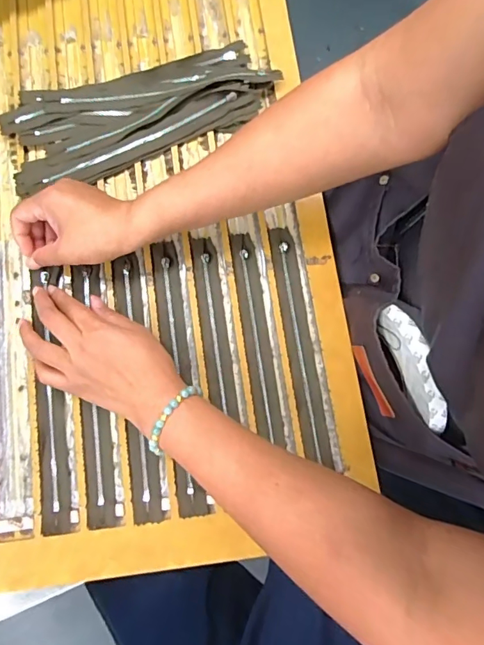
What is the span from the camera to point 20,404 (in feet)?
1.346

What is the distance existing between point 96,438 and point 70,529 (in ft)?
0.257

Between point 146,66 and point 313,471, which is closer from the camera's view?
point 313,471

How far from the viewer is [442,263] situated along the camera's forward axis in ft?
0.981

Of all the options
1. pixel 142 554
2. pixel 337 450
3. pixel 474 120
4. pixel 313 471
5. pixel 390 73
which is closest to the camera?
pixel 474 120

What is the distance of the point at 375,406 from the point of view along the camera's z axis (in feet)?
1.494

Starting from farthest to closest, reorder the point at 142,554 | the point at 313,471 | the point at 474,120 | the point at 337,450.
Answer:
the point at 337,450 → the point at 142,554 → the point at 313,471 → the point at 474,120

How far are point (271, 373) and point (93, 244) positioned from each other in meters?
0.211

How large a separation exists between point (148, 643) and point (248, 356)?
0.316 meters

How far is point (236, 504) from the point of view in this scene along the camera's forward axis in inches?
12.70

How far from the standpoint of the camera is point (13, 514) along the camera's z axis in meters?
0.396

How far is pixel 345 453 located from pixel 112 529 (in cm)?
22.5

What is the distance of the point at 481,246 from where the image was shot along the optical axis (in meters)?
0.250

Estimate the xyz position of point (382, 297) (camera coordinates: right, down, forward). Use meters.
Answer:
(0.120, -0.024, 0.402)

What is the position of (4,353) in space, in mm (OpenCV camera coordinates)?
(-234, 30, 409)

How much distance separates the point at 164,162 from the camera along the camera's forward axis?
45.1cm

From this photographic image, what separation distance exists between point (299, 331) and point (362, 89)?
0.229 metres

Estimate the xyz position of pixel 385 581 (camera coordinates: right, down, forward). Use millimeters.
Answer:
(77, 142, 274)

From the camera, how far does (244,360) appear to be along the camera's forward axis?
1.452 ft

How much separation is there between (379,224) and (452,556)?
0.905 feet

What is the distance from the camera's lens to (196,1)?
0.474 meters

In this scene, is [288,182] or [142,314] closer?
[288,182]

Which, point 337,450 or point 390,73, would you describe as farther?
point 337,450
